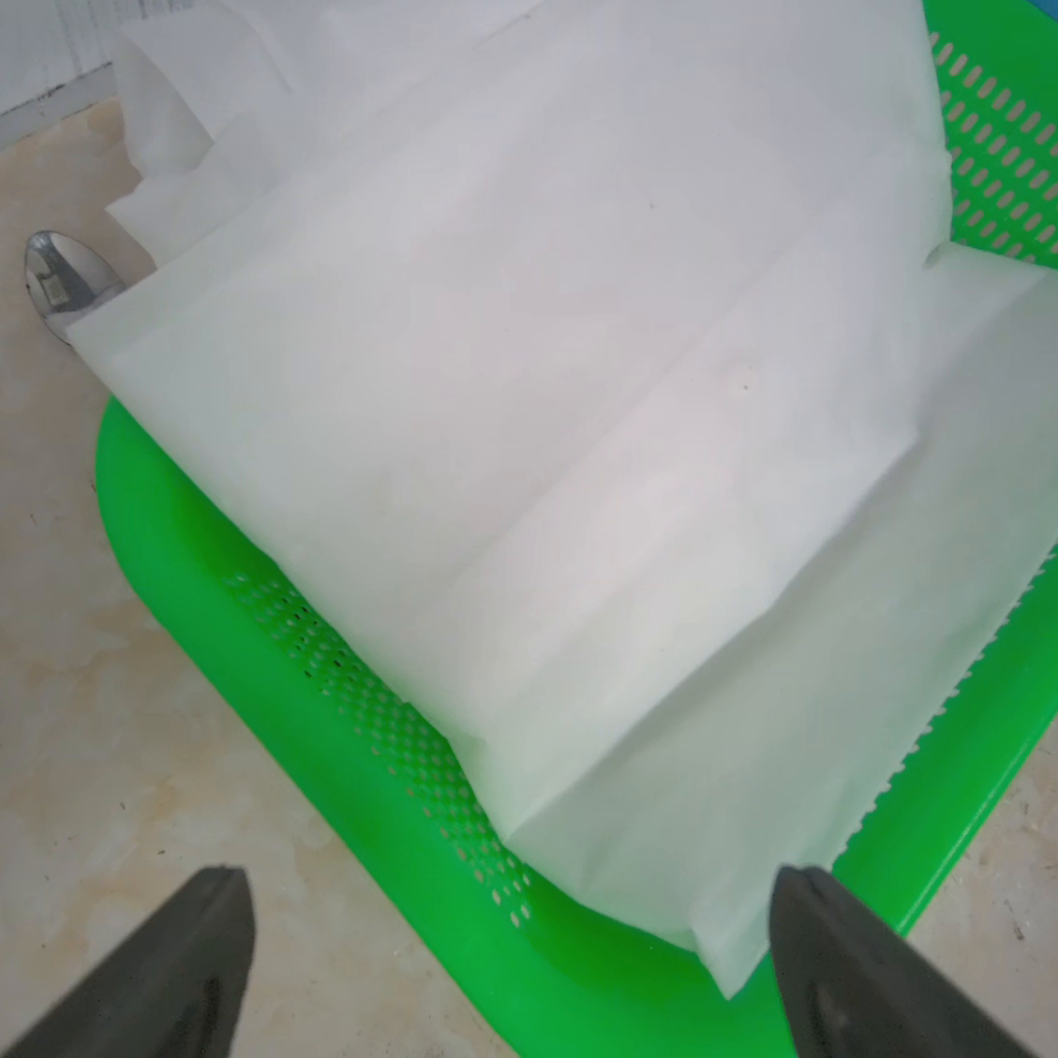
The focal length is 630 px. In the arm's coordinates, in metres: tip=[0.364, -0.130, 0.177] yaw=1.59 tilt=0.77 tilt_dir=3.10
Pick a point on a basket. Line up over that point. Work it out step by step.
Basket: at (205, 596)
Going straight down, the gripper lands at: (475, 816)
Offset right in the picture ~ -0.074 m
Offset up in the picture ~ 0.053 m
Picture right, in the arm's axes = (cos(yaw), sin(yaw)) = (cos(1.59), sin(1.59)) = (-0.019, 1.000)
Picture up, in the arm's axes = (-sin(yaw), cos(yaw)) = (-1.000, -0.019)
Move = offset right * picture right + offset up * picture up = -0.074 * (-0.019, 1.000) + 0.053 * (-1.000, -0.019) = (-0.052, -0.075) m
Target = tip + move = (0.364, -0.130) + (-0.052, -0.075) = (0.312, -0.205) m
Distance to move = sqrt((-0.052)**2 + (-0.075)**2) = 0.091 m
Lined up before the move (within 0.02 m)? 0.091 >= 0.02, so no
